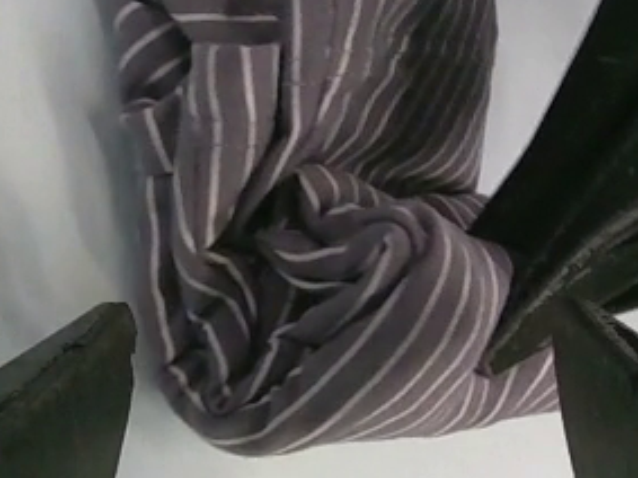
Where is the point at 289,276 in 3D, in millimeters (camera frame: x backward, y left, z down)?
(-169, 6, 7)

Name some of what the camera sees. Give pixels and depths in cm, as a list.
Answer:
- grey pin-striped boxer short [300,213]: 17.2 cm

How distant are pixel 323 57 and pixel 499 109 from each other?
11.3 cm

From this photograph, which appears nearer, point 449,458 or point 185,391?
point 185,391

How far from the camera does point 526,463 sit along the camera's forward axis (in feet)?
0.891

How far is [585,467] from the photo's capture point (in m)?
0.131

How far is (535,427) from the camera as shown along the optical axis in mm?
275

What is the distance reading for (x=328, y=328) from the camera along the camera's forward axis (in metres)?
0.164

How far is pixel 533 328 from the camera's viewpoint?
17.8 cm

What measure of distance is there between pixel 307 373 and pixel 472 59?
8.6 centimetres

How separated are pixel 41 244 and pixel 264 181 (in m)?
0.043

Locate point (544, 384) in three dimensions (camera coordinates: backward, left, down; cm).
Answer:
(-20.0, -5.2, 3.3)

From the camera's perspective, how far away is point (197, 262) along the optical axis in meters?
0.166

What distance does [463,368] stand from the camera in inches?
6.62

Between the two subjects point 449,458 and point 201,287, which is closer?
point 201,287

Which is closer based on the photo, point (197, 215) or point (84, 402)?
point (84, 402)

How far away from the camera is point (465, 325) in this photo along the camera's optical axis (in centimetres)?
16.2

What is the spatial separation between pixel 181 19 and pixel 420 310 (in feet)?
0.230
